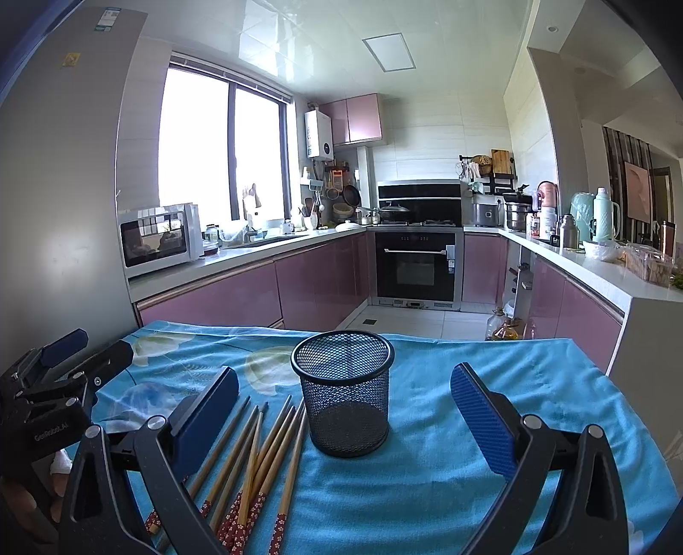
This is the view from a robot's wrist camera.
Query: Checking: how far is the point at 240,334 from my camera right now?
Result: Depth: 46.1 cm.
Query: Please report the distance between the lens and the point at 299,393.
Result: Its depth is about 31.5 cm.
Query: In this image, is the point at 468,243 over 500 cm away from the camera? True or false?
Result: false
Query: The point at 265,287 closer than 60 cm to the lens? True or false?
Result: false
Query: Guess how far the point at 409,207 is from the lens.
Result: Roughly 254.7 cm.
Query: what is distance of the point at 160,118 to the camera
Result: 95.0 cm, roughly.
